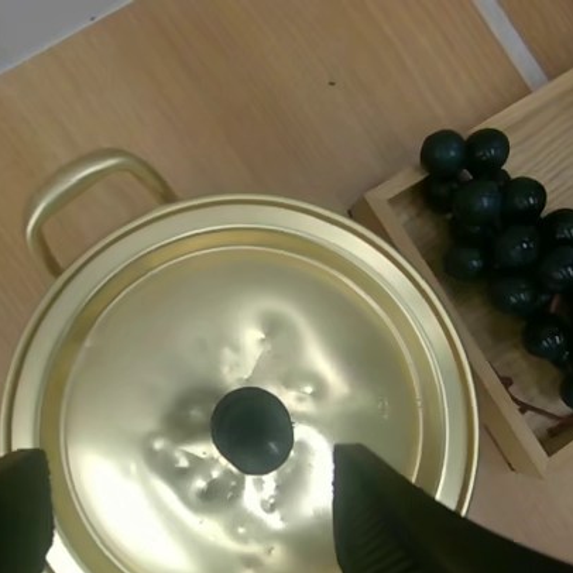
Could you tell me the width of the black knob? ~28 mm
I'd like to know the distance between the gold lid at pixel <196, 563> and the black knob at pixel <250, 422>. ~62 mm
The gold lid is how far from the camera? ~197 mm
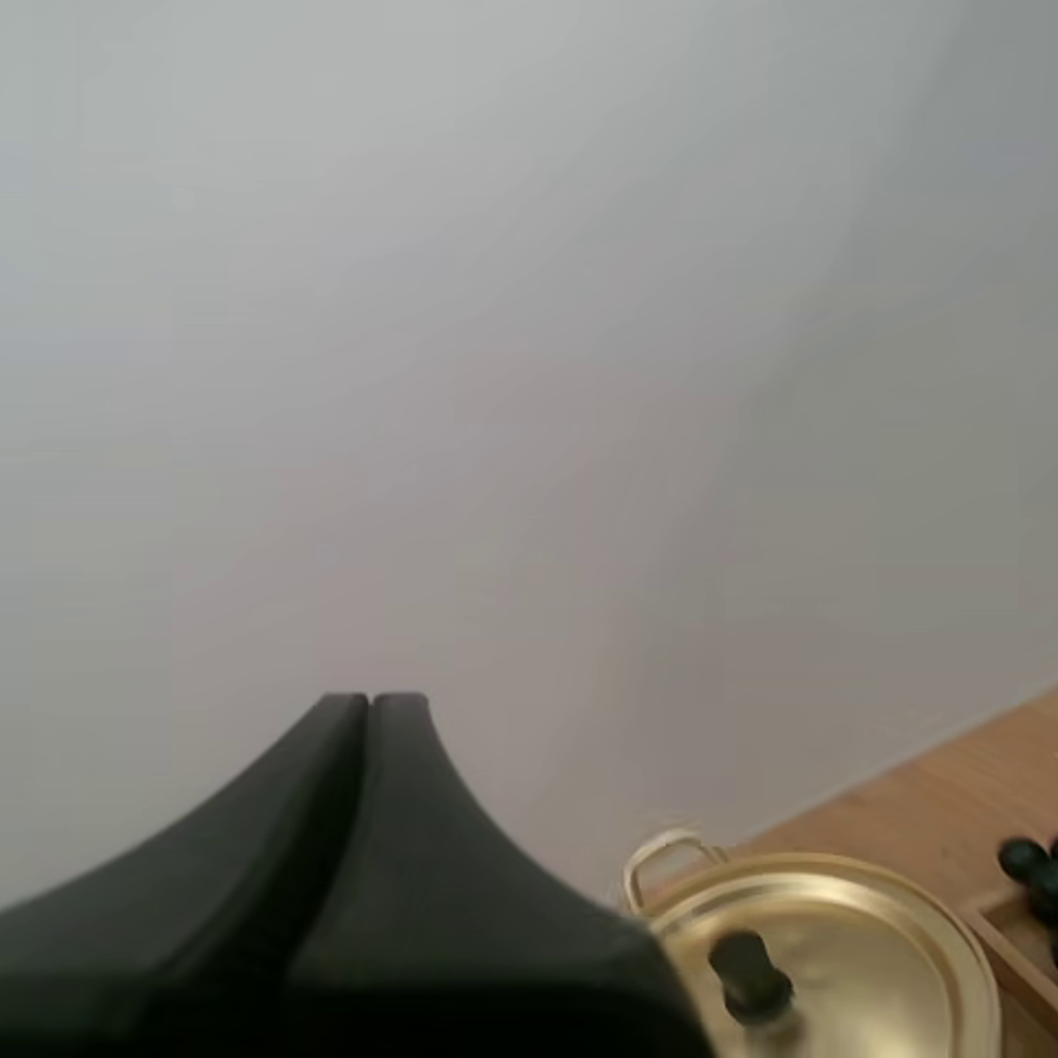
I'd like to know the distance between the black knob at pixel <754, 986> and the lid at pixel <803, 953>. ~38 mm
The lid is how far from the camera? ~359 mm
